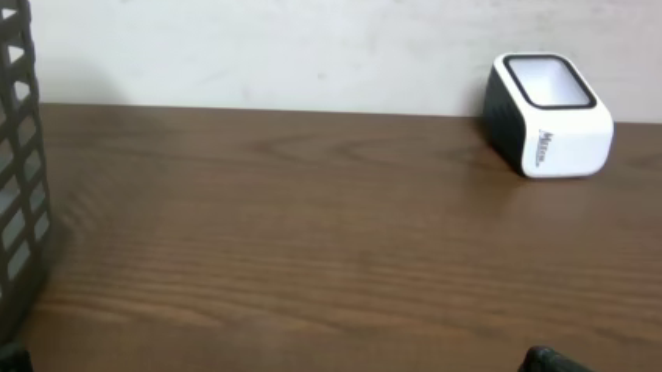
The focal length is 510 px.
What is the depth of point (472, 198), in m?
0.455
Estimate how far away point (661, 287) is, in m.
0.357
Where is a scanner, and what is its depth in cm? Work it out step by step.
Pixel: (550, 117)
Edge pixels: (480, 115), (611, 115)
Apparent size = 611 − 480 = 131 px
Physical size ≈ 12.6 cm
Depth = focal length × physical size / apparent size = 510 × 12.6 / 131 = 49.1 cm
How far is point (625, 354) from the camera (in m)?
0.307
